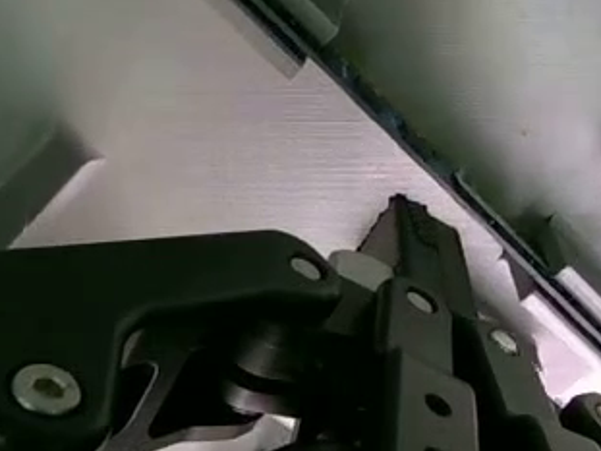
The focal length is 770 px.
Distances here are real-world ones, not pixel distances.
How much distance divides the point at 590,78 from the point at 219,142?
9.1 centimetres

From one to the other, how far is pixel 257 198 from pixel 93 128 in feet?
0.144

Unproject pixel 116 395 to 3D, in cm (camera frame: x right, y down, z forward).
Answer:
(-1.9, 1.8, 8.0)

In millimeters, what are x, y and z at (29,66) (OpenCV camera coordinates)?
(-64, -37, 192)

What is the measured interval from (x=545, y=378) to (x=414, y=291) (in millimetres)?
111

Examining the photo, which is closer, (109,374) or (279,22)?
(109,374)

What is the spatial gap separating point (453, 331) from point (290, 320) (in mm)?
33

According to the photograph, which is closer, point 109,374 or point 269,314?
point 109,374

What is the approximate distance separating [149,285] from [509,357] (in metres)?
0.059

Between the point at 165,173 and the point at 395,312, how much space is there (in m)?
0.102

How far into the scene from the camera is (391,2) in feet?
0.580

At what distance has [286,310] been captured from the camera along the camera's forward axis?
110mm

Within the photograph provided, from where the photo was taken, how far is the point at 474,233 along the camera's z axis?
0.656 feet

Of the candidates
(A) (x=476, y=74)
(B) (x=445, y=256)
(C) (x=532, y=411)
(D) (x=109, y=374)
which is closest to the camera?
(D) (x=109, y=374)

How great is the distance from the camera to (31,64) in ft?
0.629

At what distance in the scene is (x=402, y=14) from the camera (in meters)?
0.178

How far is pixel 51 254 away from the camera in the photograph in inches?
3.80

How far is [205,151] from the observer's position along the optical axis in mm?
197

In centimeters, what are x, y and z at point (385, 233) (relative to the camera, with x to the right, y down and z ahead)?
(1.8, 0.2, 15.8)

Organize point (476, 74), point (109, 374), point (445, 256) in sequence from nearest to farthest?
point (109, 374), point (445, 256), point (476, 74)

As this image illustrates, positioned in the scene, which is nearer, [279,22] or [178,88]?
[279,22]

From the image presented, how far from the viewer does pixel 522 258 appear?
0.563 ft

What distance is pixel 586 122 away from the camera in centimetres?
18.5
